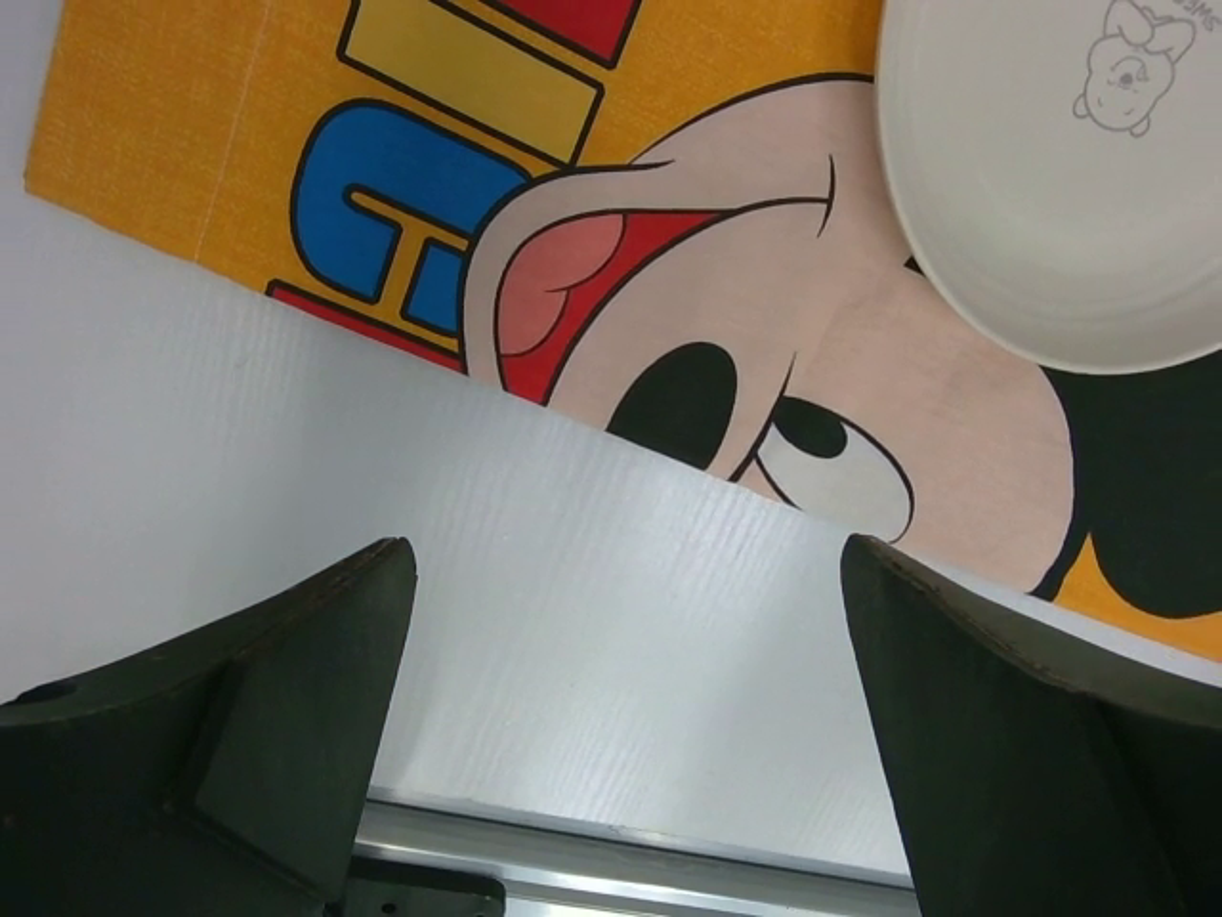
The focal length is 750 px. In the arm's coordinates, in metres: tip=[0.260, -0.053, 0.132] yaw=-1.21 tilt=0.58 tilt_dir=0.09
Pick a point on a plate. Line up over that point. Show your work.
Plate: pixel (1051, 128)
Going straight down, the gripper lands at: (573, 412)
Offset right in the picture: about 0.159 m
Offset up in the picture: about 0.091 m
Picture right, in the arm's axes = (cos(yaw), sin(yaw)) = (cos(-1.21), sin(-1.21)) = (0.353, -0.936)
Picture up, in the arm's axes = (-sin(yaw), cos(yaw)) = (0.936, 0.353)
Move = offset right * picture right + offset up * picture up = 0.159 * (0.353, -0.936) + 0.091 * (0.936, 0.353) = (0.141, -0.117) m
New position = tip + move = (0.260, -0.053) + (0.141, -0.117) = (0.401, -0.170) m
Distance to move = sqrt(0.141^2 + (-0.117)^2) = 0.183 m
Lined up already (within 0.02 m)? 0.183 >= 0.02, so no
